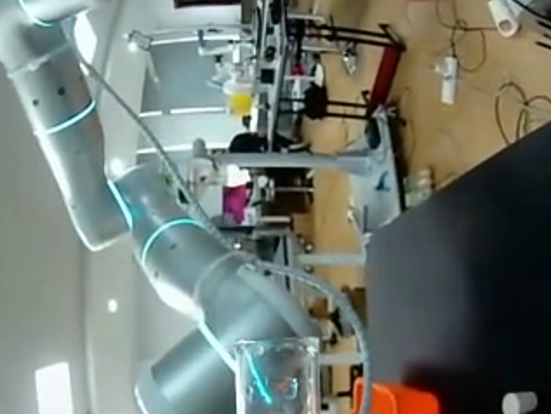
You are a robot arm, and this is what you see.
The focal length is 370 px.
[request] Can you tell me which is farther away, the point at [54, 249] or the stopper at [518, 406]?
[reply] Farther: the point at [54, 249]
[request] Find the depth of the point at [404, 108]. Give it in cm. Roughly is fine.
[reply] It's about 210 cm away.
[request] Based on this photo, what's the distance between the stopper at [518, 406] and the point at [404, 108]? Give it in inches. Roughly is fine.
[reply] About 84 in, straight-line.
